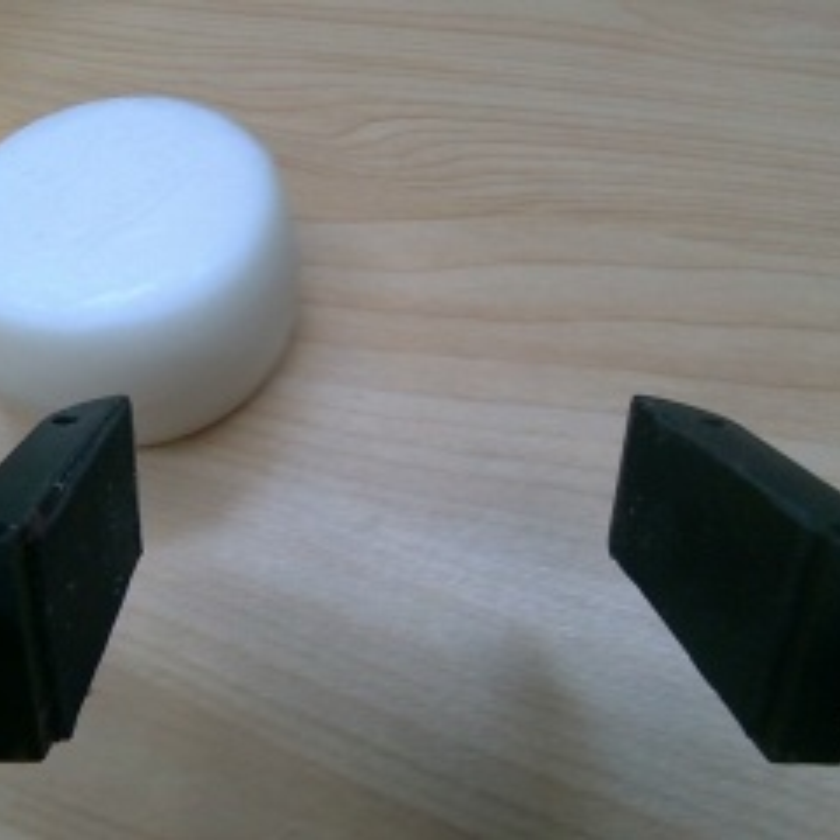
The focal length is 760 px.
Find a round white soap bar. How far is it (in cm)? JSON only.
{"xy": [110, 239], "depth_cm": 12.5}
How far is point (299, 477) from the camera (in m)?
0.140
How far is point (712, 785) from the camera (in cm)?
10.9
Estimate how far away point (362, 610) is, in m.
0.126
